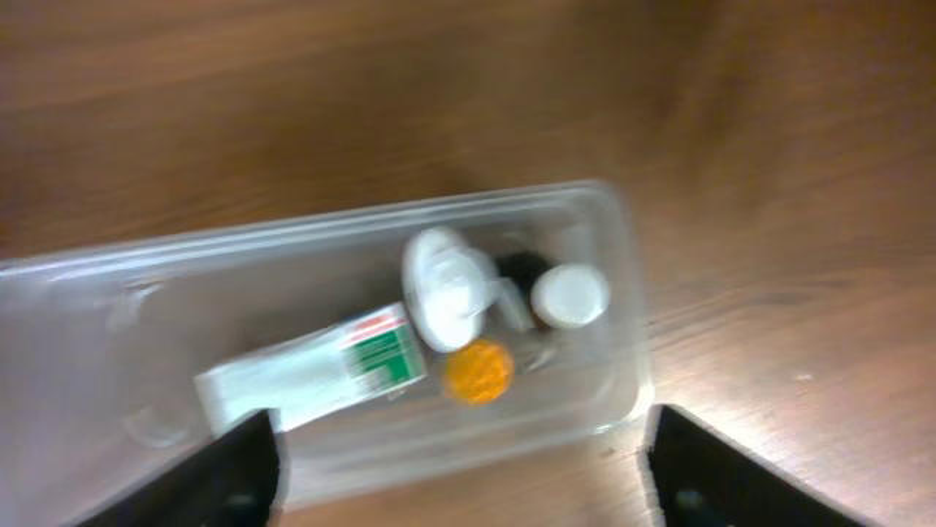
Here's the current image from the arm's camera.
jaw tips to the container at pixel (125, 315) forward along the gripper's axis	18.7 cm
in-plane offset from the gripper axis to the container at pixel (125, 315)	Left: 22.2 cm, down: 9.1 cm
